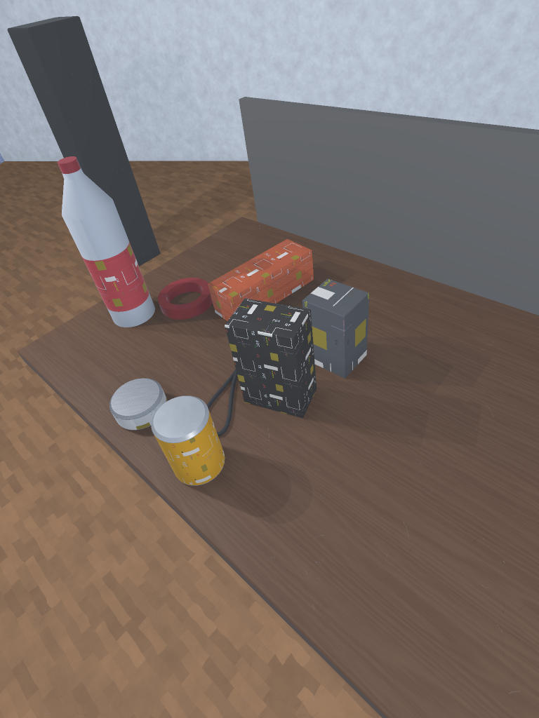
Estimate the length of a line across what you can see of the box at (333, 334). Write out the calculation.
Physical size: about 14.6 cm
Opposite edges: (332, 372), (336, 282)
Size in pixels = sqrt((336 - 332)^2 + (372 - 282)^2) = 90 px
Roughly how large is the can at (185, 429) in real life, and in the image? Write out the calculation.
Physical size: about 12.5 cm
Opposite edges: (170, 399), (210, 480)
Size in pixels = sqrt((210 - 170)^2 + (480 - 399)^2) = 90 px
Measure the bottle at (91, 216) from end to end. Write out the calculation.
Physical size: about 31.5 cm
Opposite edges: (64, 157), (141, 323)
Size in pixels = sqrt((141 - 64)^2 + (323 - 157)^2) = 183 px
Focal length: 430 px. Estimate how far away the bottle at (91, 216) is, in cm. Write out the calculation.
Distance from the camera = focal length * physical size / size in pixels = 430 * 31.5 / 183 = 74.0 cm
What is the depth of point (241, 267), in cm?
84.4
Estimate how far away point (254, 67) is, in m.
2.714
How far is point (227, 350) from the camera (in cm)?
78.5
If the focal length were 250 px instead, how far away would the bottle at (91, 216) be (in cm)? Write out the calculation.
Distance from the camera = focal length * physical size / size in pixels = 250 * 31.5 / 183 = 43.0 cm
